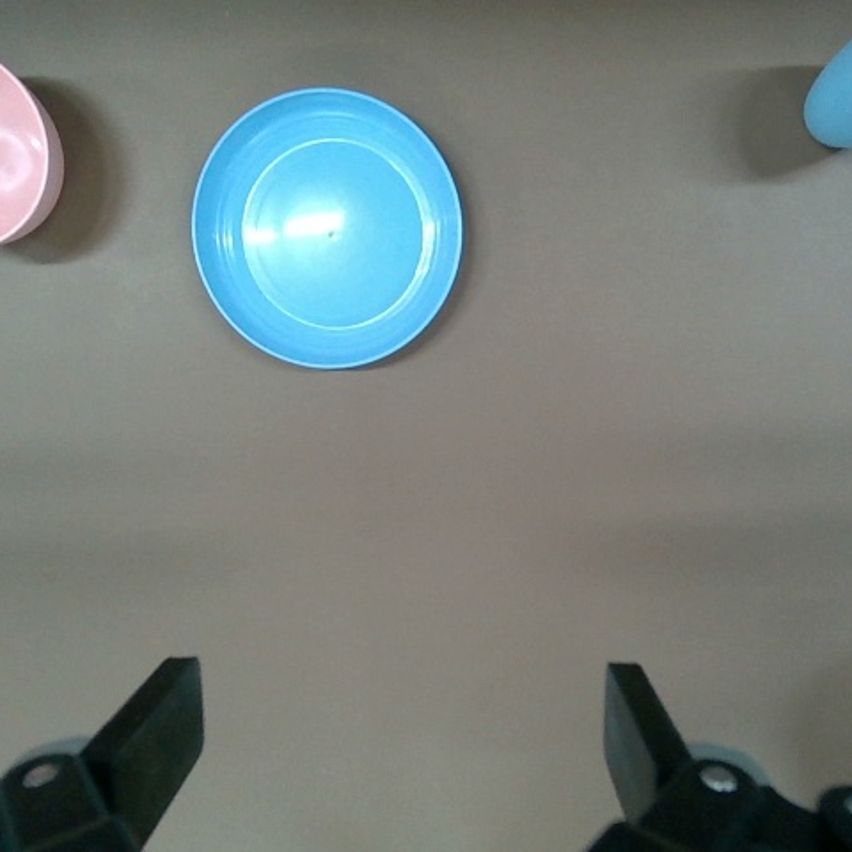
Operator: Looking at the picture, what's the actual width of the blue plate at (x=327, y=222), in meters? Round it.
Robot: 0.20 m
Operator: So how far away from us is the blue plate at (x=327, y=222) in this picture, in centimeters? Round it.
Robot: 51 cm
